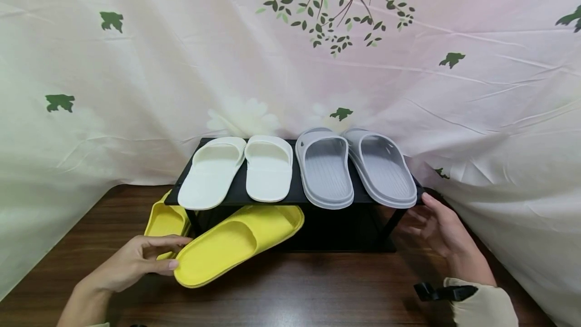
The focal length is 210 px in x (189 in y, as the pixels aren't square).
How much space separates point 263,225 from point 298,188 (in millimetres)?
93

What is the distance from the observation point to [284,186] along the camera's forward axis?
37.3 cm

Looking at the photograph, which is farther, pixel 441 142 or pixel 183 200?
pixel 441 142

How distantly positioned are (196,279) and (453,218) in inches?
17.16

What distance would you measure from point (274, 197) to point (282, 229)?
73mm

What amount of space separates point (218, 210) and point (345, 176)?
0.37 metres

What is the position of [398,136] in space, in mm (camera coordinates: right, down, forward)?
(273, -72, 513)

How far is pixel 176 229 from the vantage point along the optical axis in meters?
0.52

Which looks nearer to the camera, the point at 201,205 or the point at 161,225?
the point at 201,205

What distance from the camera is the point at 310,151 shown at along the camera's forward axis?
1.562 ft

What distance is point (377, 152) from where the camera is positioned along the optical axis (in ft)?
1.57

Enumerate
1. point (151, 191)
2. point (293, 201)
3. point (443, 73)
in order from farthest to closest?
point (151, 191), point (443, 73), point (293, 201)

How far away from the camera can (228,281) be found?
1.389 feet

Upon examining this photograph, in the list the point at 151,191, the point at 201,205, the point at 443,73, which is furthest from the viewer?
the point at 151,191

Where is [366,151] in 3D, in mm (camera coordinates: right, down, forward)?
(185, -31, 487)

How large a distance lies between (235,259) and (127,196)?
0.44 meters

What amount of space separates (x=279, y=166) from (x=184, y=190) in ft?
0.58

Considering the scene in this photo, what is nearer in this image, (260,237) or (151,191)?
(260,237)

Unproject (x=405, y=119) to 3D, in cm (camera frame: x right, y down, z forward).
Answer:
(27.9, -11.5, 49.2)

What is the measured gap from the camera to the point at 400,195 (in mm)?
355

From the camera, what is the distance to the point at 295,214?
1.375 feet

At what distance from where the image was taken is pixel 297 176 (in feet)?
1.33

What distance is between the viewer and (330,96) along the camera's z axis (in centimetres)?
46.1
